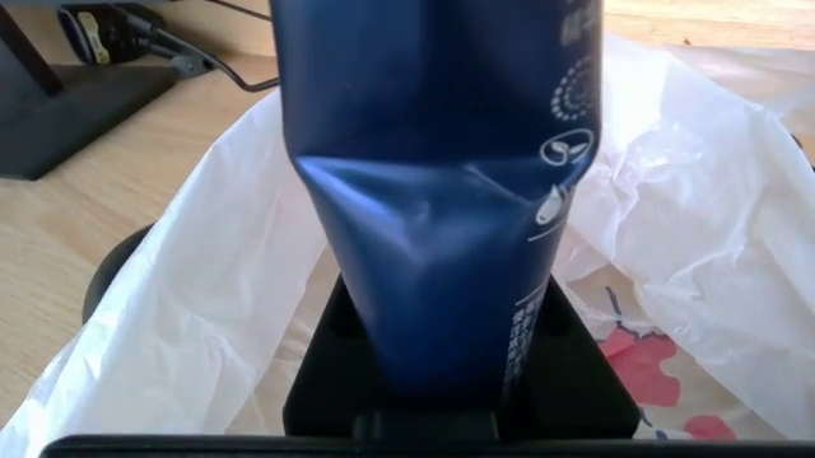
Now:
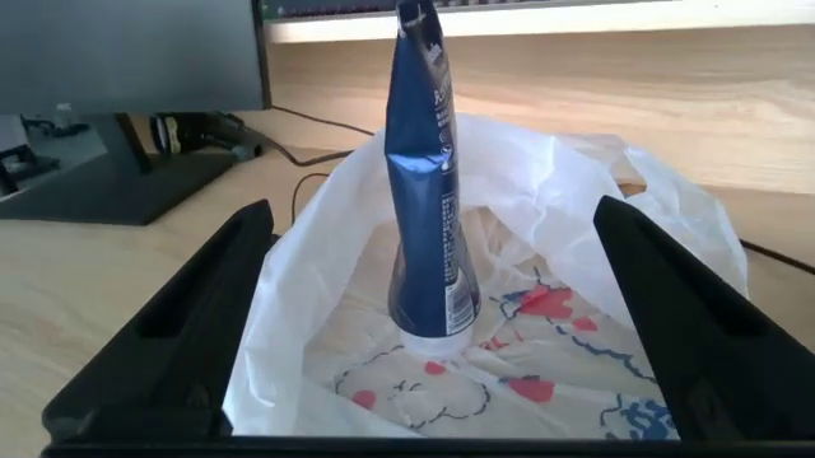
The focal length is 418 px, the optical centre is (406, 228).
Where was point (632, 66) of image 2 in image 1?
out of view
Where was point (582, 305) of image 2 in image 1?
[702, 380]
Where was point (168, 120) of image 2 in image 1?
[83, 16]
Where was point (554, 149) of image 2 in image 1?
[673, 81]
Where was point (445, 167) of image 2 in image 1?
moved
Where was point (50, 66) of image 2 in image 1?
out of view
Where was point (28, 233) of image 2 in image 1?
out of view
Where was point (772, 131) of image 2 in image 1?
out of view
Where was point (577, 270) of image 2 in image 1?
[695, 314]
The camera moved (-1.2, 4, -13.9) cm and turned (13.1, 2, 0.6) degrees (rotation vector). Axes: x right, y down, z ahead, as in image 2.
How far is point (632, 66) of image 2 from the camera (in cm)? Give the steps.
In image 1: out of view, so can't triangulate
Estimated depth ~ 39.8 cm
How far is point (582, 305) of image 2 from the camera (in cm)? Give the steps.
In image 1: (702, 380)
Lens distortion: small
Corrected for the turn = (702, 380) rotated by (-13.1, -2, -0.6) degrees = (716, 491)
Disparity in y = 491 - 305 = 186 px
Pixels from centre = 491 - 228 = 263 px
Depth = (focal length * move down - pixels from centre * move ahead) / disparity = (418 * 4 - 263 * (-13.9)) / 186 = (1672 - (-3655.7)) / 186 = 5327.7 / 186 = 28.6 cm
